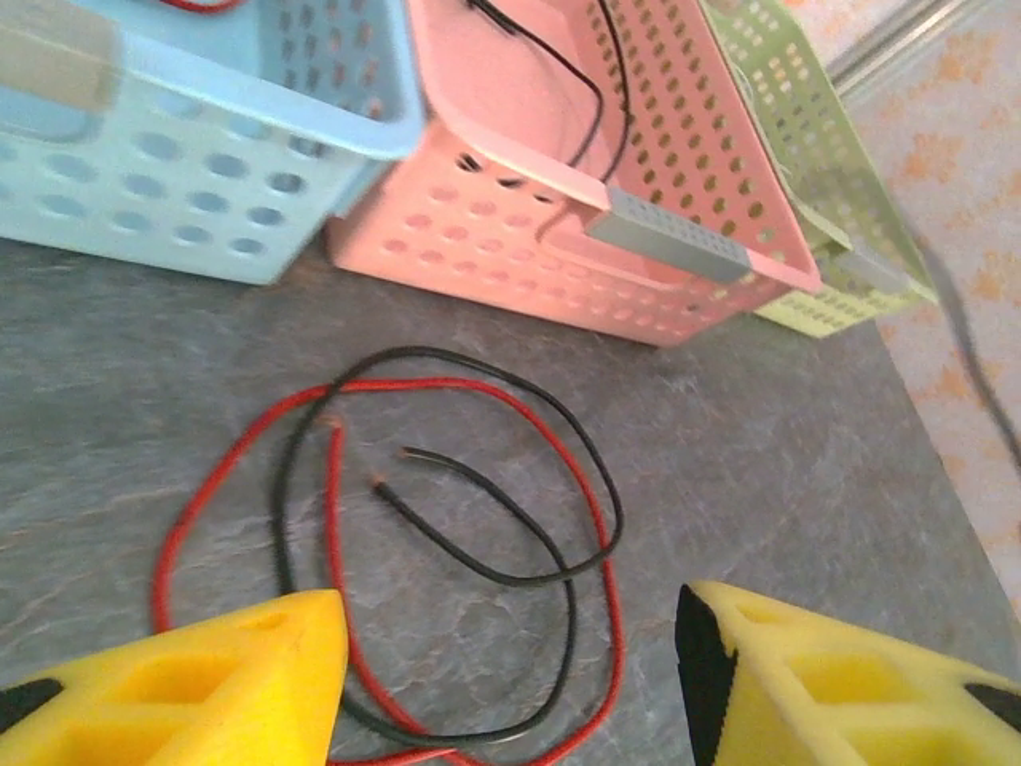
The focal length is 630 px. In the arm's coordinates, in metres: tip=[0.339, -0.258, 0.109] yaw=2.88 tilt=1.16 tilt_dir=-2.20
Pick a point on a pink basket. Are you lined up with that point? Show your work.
Pink basket: pixel (484, 216)
Where the gripper would land if lowered straight down: (274, 686)
Gap right in the image ≈ 0.020 m
Gap up in the image ≈ 0.134 m
Image right, in the arm's axes = (cos(yaw), sin(yaw)) = (cos(2.88), sin(2.88)) = (-0.966, 0.259)
Image up, in the arm's axes = (-sin(yaw), cos(yaw)) = (-0.259, -0.966)
Move = gap right × image right + gap up × image up = 0.020 × (-0.966, 0.259) + 0.134 × (-0.259, -0.966) = (-0.054, -0.124) m
Goal = tip + move = (0.339, -0.258) + (-0.054, -0.124) = (0.285, -0.382) m
Length of the move = √((-0.054)² + (-0.124)²) = 0.135 m
Lined up (within 0.02 m)? 0.135 ≥ 0.02, so no
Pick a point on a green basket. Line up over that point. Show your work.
Green basket: pixel (867, 254)
Where the gripper would land if lowered straight down: (274, 686)
Gap right in the image ≈ 0.255 m
Gap up in the image ≈ 0.229 m
Image right, in the arm's axes = (cos(yaw), sin(yaw)) = (cos(2.88), sin(2.88)) = (-0.966, 0.259)
Image up, in the arm's axes = (-sin(yaw), cos(yaw)) = (-0.259, -0.966)
Move = gap right × image right + gap up × image up = 0.255 × (-0.966, 0.259) + 0.229 × (-0.259, -0.966) = (-0.306, -0.155) m
Goal = tip + move = (0.339, -0.258) + (-0.306, -0.155) = (0.033, -0.413) m
Length of the move = √((-0.306)² + (-0.155)²) = 0.343 m
Lined up before moving (within 0.02 m)? 0.343 ≥ 0.02, so no
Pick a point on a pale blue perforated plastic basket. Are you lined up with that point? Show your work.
Pale blue perforated plastic basket: pixel (225, 136)
Where the gripper would land if lowered straight down: (274, 686)
Gap right in the image ≈ -0.056 m
Gap up in the image ≈ 0.099 m
Image right, in the arm's axes = (cos(yaw), sin(yaw)) = (cos(2.88), sin(2.88)) = (-0.966, 0.259)
Image up, in the arm's axes = (-sin(yaw), cos(yaw)) = (-0.259, -0.966)
Move = gap right × image right + gap up × image up = -0.056 × (-0.966, 0.259) + 0.099 × (-0.259, -0.966) = (0.028, -0.110) m
Goal = tip + move = (0.339, -0.258) + (0.028, -0.110) = (0.367, -0.368) m
Length of the move = √(0.028² + (-0.110)²) = 0.114 m
Lined up (within 0.02 m)? 0.114 ≥ 0.02, so no
